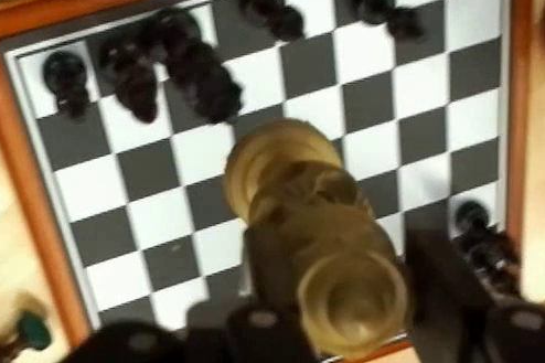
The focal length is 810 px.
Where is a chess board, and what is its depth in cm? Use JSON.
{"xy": [416, 104], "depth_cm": 56.6}
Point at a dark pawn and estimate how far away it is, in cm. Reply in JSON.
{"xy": [63, 71], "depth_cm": 47.9}
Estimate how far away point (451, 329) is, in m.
0.14
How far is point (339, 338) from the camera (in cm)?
15.2
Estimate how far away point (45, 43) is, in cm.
48.1
